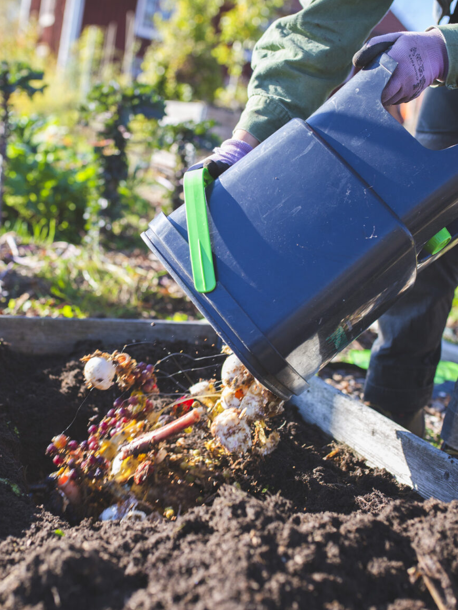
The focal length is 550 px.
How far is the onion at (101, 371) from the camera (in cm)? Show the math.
Edge pixels: (100, 356), (100, 389)
Real span ≈ 10.3 cm
Span in the image = 389 - 356 = 33 px
Distance from the camera = focal length × real span / span in the image = 550 × 10.3 / 33 = 171.7 cm
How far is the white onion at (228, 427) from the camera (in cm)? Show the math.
Edge pixels: (218, 414), (248, 449)
Real span ≈ 12.6 cm
Span in the image = √((248 - 218)² + (449 - 414)²) = 46 px
Distance from the camera = focal length × real span / span in the image = 550 × 12.6 / 46 = 150.7 cm
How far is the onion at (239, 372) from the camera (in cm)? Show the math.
Edge pixels: (235, 354), (235, 387)
Real span ≈ 9.5 cm
Span in the image = 387 - 354 = 33 px
Distance from the camera = focal length × real span / span in the image = 550 × 9.5 / 33 = 158.3 cm
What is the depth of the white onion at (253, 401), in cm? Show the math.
Edge pixels: (250, 388), (250, 420)
Real span ≈ 9.3 cm
Span in the image = 420 - 388 = 32 px
Distance from the camera = focal length × real span / span in the image = 550 × 9.3 / 32 = 159.8 cm
